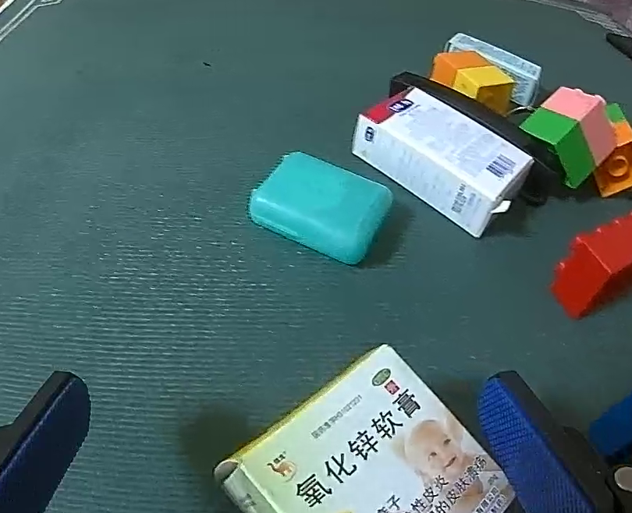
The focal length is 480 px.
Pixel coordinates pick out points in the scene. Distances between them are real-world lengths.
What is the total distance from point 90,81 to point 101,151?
0.263 feet

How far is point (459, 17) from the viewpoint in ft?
1.316

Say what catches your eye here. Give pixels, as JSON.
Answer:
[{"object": "yellow-and-white ointment box", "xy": [367, 490]}]

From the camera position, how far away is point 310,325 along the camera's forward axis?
0.168 m

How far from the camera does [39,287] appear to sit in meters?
0.164

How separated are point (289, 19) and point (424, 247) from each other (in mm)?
248

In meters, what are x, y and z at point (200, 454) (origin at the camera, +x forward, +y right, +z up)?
(0.133, -0.034, -0.060)

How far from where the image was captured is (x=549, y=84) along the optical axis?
0.327 metres

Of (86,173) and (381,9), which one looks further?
(381,9)

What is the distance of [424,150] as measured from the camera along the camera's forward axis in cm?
20.3

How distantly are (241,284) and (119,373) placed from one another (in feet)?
0.183

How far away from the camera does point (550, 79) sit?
0.333m

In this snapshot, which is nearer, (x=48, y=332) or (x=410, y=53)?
(x=48, y=332)

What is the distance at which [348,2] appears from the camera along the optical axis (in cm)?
39.1

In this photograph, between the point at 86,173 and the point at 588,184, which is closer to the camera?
the point at 86,173

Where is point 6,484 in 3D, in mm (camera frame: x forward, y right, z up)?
(65, -54, -41)

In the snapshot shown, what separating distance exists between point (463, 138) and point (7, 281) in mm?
209

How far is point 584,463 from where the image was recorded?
73 mm
